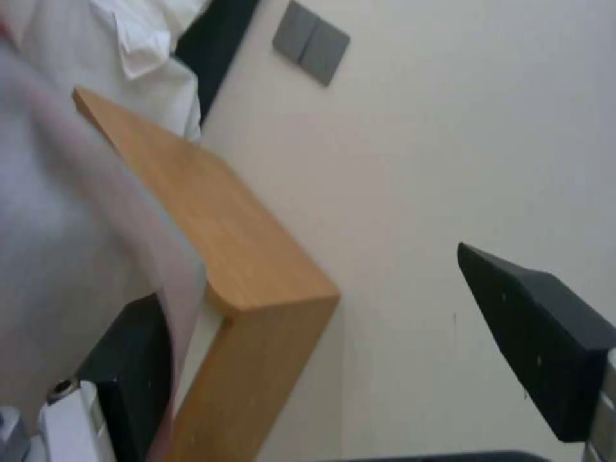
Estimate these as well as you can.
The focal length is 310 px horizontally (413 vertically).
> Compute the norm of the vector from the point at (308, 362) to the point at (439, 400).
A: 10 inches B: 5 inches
A
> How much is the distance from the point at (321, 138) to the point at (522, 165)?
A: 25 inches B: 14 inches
B
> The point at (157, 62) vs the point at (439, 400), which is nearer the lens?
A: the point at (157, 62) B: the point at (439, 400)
B
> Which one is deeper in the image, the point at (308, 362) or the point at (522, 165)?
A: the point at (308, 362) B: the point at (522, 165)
A
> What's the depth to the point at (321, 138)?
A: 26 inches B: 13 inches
A
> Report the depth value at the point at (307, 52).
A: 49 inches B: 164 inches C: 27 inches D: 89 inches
C
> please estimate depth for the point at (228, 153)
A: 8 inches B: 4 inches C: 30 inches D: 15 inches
C
